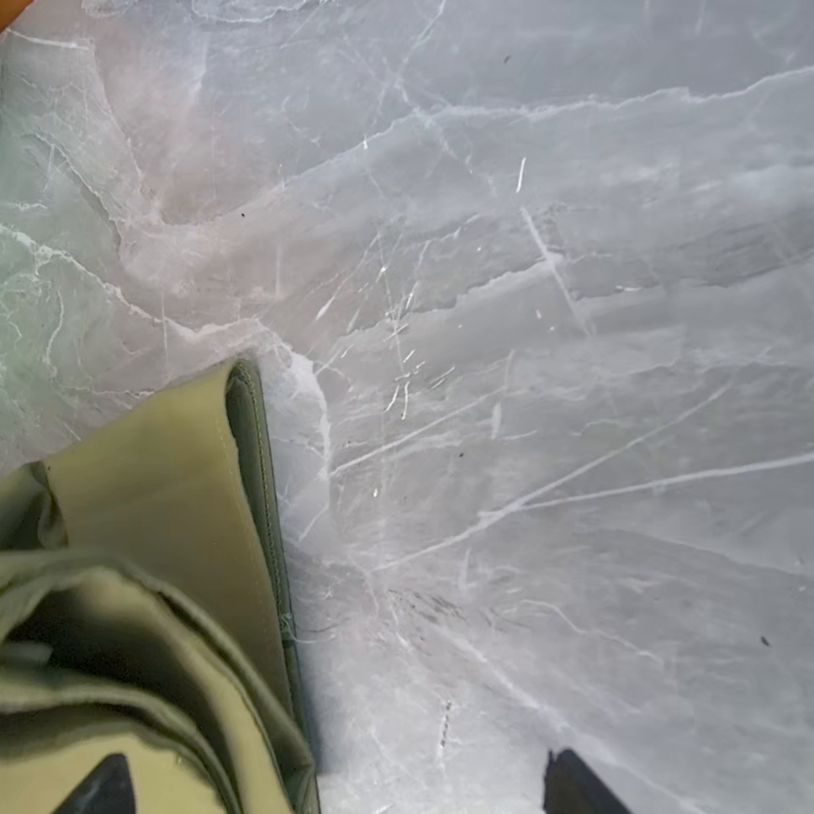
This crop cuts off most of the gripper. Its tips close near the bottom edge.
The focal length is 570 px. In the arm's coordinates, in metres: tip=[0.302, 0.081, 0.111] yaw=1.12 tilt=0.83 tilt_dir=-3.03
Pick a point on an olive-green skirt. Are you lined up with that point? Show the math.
Olive-green skirt: at (162, 496)
Where the gripper would land, going straight down: (489, 690)
Error right in the picture ≈ -0.132 m
Error up in the picture ≈ 0.065 m
Picture right, in the arm's axes = (cos(yaw), sin(yaw)) = (cos(1.12), sin(1.12)) = (0.436, 0.900)
Picture up, in the arm's axes = (-sin(yaw), cos(yaw)) = (-0.900, 0.436)
Move = error right × picture right + error up × picture up = -0.132 × (0.436, 0.900) + 0.065 × (-0.900, 0.436) = (-0.116, -0.090) m
Goal = tip + move = (0.302, 0.081) + (-0.116, -0.090) = (0.186, -0.009) m
Distance to move = √((-0.116)² + (-0.090)²) = 0.147 m
Lined up (within 0.02 m)? 0.147 ≥ 0.02, so no
